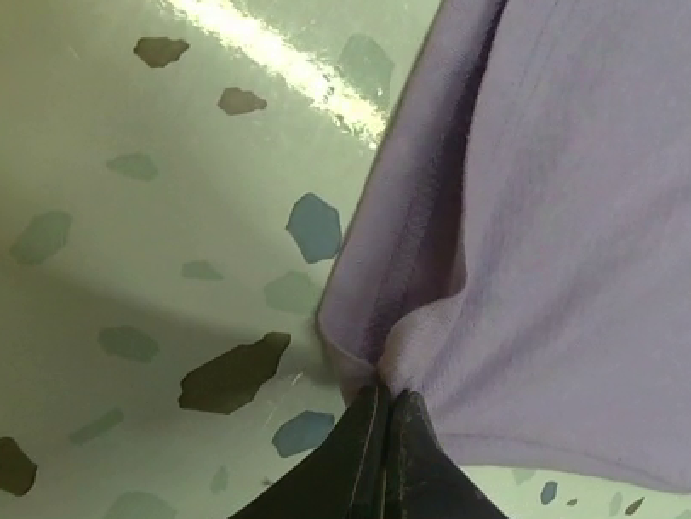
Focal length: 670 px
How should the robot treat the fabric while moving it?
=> Hold it firmly but lift it slowly, so it doesn't snag or stretch.
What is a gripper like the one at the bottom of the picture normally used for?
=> It is normally used for grasping, holding and moving objects.
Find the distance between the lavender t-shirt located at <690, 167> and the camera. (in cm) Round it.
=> 19
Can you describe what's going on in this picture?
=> A dark two-fingered gripper is at the edge of a piece of light purple fabric, which is bunched into a fold at the fingertips. The fabric lies on a pale, shiny surface patterned with brown, blue and greenish flecks. A bright streak of light reflects off the surface near the top.
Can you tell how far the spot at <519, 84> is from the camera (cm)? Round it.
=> 16
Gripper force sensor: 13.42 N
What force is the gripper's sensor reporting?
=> The gripper's force sensor reports 13.42 N.
